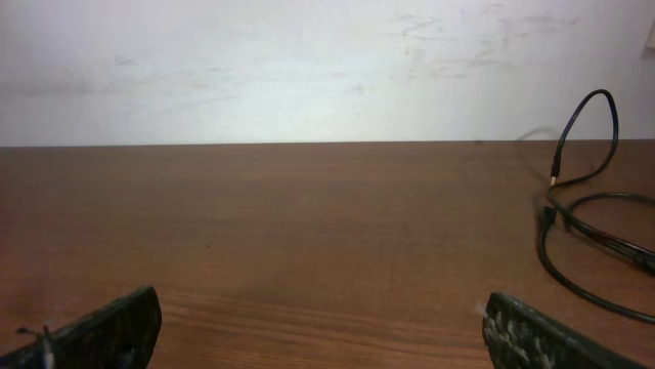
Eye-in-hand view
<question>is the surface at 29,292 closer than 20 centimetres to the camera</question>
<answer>No.</answer>
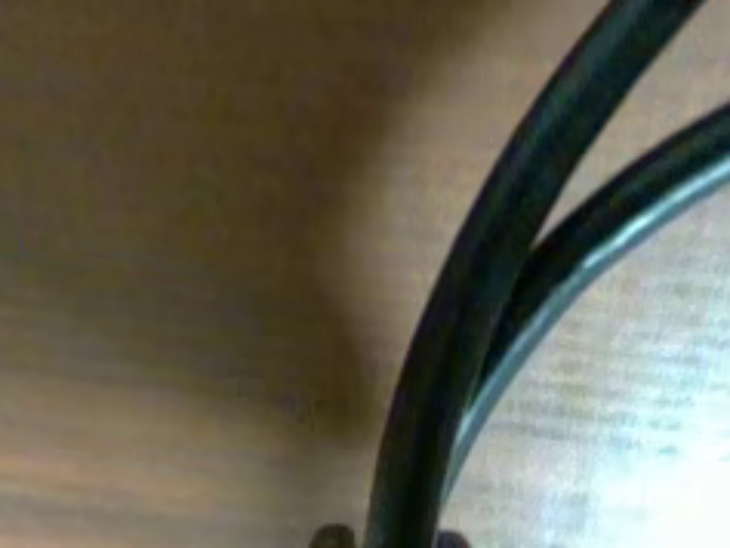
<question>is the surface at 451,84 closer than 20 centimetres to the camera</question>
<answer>Yes.</answer>
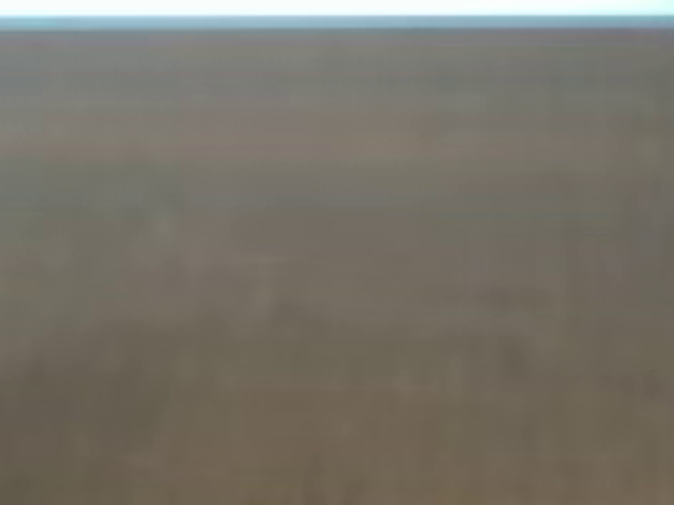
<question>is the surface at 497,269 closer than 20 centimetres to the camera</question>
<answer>No.</answer>
